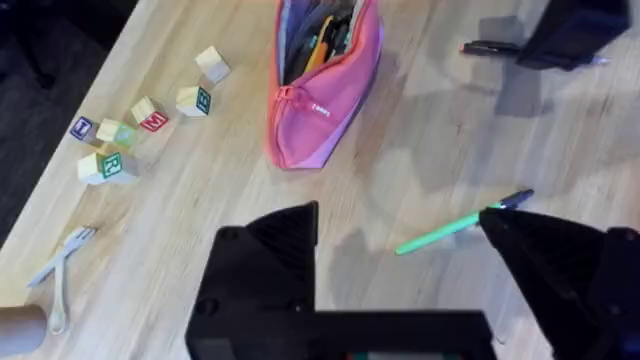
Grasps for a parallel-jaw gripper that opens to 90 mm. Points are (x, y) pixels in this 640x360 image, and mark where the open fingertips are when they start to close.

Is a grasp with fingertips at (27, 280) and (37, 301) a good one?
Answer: No

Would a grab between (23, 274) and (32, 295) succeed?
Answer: No

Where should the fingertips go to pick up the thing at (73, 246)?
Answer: [[60, 240], [76, 264]]

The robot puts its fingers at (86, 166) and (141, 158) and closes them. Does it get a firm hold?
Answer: Yes

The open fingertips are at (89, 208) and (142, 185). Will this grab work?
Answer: No

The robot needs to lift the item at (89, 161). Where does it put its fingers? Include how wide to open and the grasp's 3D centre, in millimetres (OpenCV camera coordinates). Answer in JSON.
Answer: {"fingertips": [[87, 185], [138, 163]], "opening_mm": 83, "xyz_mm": [-278, -14, 495]}

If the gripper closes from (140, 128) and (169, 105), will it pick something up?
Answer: Yes

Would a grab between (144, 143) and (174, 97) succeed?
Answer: Yes

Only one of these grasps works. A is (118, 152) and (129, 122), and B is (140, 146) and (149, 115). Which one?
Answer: A

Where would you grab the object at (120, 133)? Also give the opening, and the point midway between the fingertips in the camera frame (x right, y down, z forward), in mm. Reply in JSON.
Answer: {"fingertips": [[112, 151], [128, 121]], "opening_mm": 47, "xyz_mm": [-274, -68, 509]}

